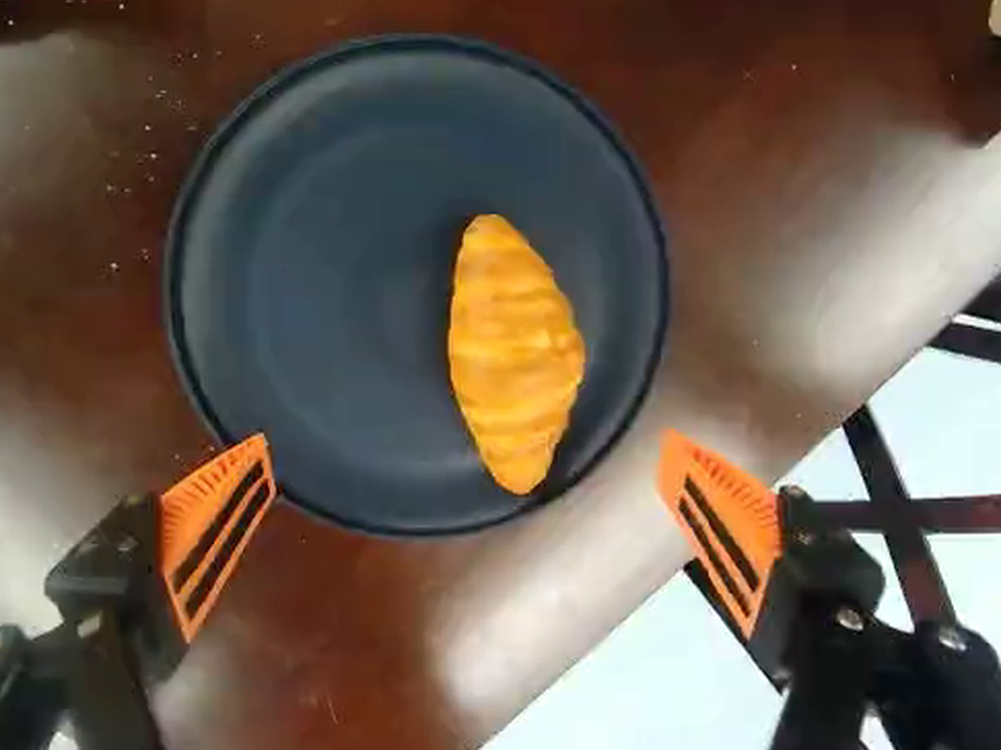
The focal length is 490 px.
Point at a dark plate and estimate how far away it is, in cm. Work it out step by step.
Location: (303, 248)
Endpoints: (163, 286), (666, 286)
Apparent span = 666 − 163 = 503 px
Physical span ≈ 25.6 cm
Depth = focal length × physical span / apparent span = 490 × 25.6 / 503 = 24.9 cm
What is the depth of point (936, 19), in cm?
25.5
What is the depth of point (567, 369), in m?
0.23
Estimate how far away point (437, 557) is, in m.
0.30
